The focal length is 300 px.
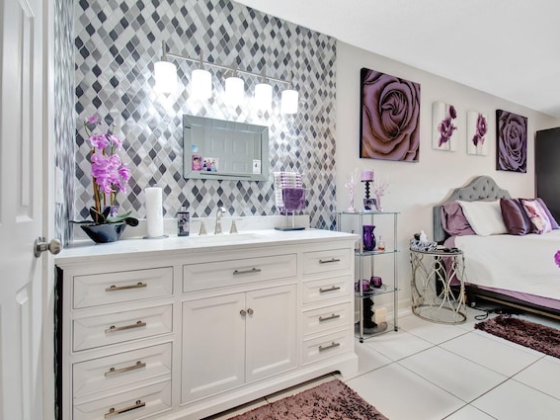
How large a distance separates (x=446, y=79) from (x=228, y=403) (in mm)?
3883

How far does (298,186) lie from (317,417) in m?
1.51

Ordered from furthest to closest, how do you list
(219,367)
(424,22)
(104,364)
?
(424,22) → (219,367) → (104,364)

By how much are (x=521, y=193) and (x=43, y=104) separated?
18.8 ft

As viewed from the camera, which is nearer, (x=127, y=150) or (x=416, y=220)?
(x=127, y=150)

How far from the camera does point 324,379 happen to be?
6.38 ft

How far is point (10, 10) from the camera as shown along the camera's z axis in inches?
29.0

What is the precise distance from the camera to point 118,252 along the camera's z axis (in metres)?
1.34

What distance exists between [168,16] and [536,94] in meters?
4.68

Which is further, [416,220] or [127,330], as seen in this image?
[416,220]

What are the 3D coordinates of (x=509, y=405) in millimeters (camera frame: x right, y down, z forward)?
(1299, 1108, 1711)

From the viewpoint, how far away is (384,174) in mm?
3039

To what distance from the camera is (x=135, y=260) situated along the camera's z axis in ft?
4.51

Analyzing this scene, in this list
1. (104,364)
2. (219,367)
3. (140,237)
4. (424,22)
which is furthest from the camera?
(424,22)

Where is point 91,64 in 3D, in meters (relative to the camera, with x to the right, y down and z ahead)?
(-1.10, -0.85, 1.76)

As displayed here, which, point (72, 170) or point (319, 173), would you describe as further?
point (319, 173)

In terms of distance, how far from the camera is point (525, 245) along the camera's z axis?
113 inches

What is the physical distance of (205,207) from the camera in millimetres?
2132

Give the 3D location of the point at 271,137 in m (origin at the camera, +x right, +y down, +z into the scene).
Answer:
(-0.07, -0.57, 2.40)

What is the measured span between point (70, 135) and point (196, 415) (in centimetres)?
160

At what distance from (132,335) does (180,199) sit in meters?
0.93

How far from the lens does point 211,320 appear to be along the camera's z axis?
1555 millimetres

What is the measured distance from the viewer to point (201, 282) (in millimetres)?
1533
